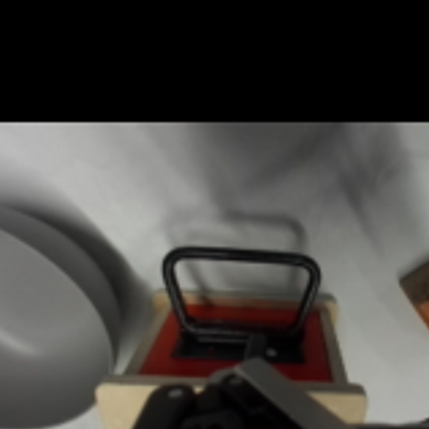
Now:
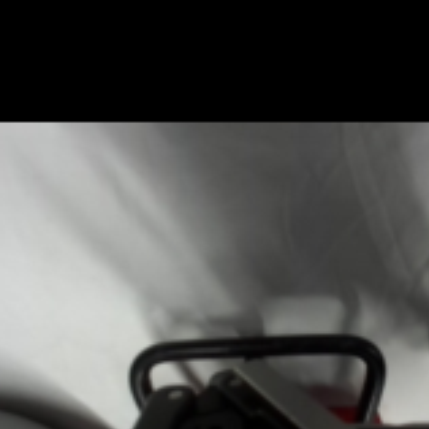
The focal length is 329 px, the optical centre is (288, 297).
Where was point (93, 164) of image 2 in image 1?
out of view
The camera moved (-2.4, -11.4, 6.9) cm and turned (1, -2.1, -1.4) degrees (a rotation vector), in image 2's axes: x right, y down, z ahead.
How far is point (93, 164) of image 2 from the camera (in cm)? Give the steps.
Same point in image 1: out of view, so can't triangulate
Depth: about 12.0 cm
